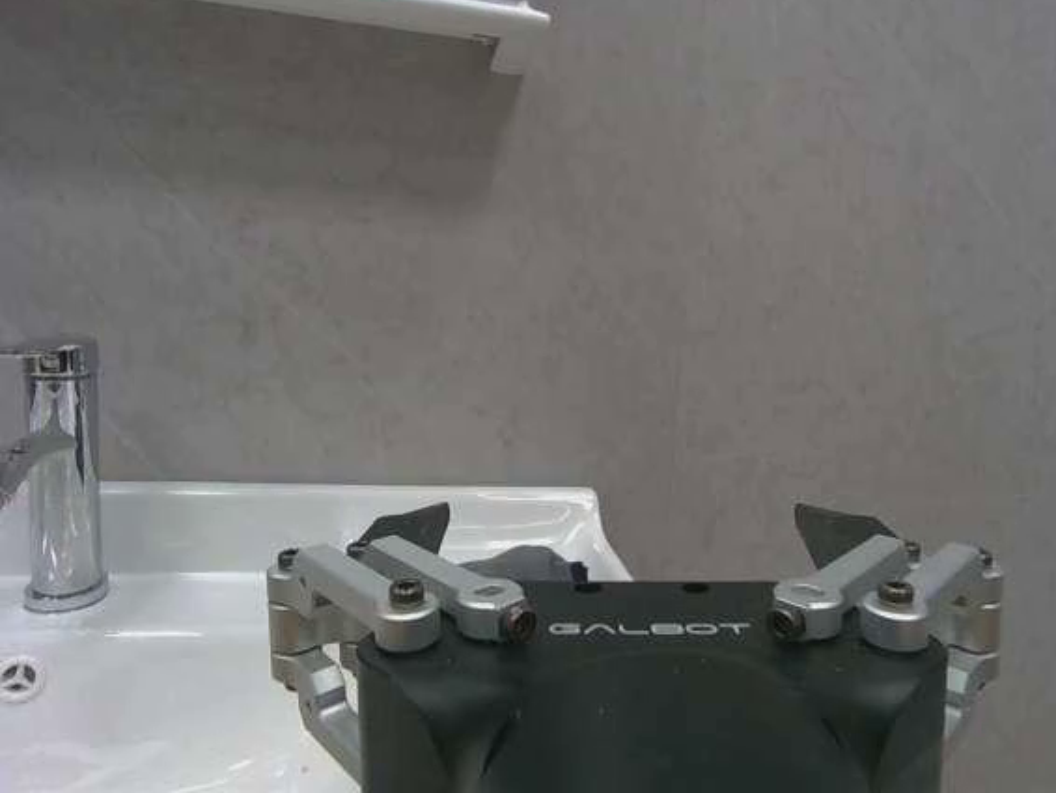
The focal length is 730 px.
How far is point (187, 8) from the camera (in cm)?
57.1
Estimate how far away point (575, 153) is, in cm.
65.4
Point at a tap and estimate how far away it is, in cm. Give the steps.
Position in the image: (56, 458)
Opposite edges: (45, 340), (56, 611)
Size in pixels = √((56 - 45)² + (611 - 340)²) = 271 px
Actual size ≈ 19.2 cm
Distance from the camera = focal length × actual size / size in pixels = 730 × 19.2 / 271 = 51.7 cm
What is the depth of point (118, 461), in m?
0.588
